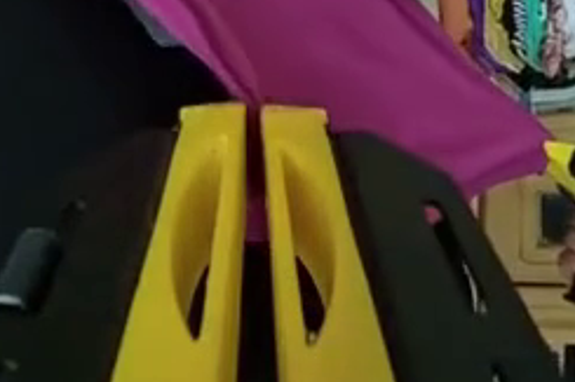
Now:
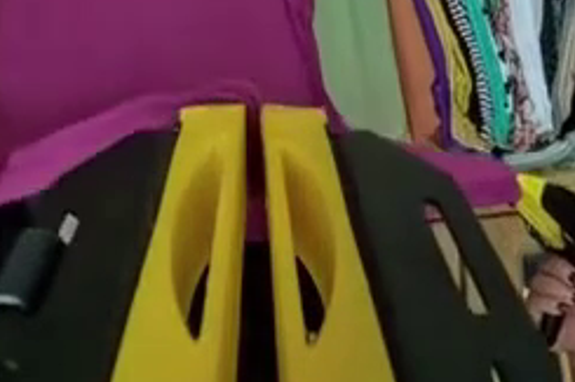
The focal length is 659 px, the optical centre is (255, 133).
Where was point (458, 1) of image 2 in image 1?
out of view
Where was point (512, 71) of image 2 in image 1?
out of view
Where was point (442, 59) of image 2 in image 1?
out of view
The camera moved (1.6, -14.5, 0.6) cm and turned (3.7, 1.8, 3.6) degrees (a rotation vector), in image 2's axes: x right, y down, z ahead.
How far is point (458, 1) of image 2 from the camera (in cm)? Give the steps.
Match in image 1: out of view, so can't triangulate
Depth ≈ 134.7 cm
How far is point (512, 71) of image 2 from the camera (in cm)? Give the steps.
Match in image 1: out of view, so can't triangulate
Depth ≈ 130.3 cm
